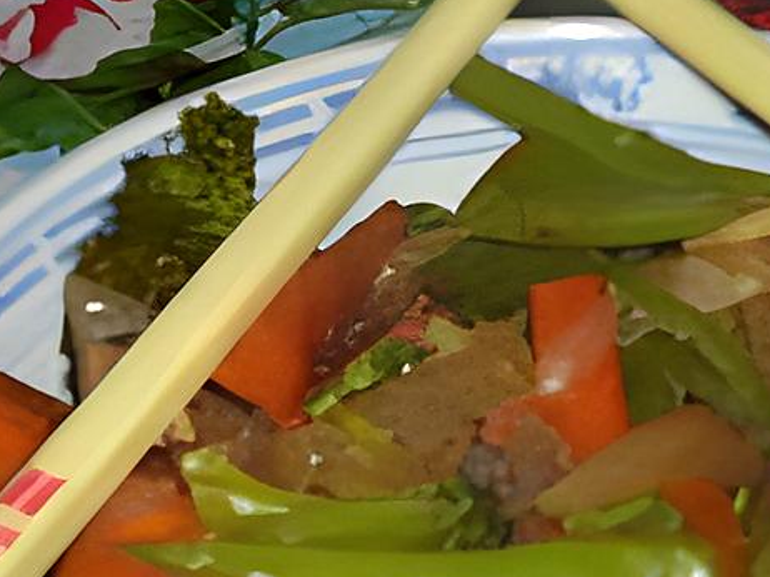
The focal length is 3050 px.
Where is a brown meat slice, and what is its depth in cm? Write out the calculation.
Location: (449, 396)
Edges: (390, 434), (529, 344)
Size in the image = √((529 − 390)² + (434 − 344)²) = 166 px
Physical size ≈ 1.7 cm
Distance from the camera = focal length × physical size ÷ size in the image = 3050 × 1.7 ÷ 166 = 31.2 cm
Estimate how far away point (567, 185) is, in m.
0.35
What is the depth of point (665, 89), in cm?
36.6
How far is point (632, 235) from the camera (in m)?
0.34
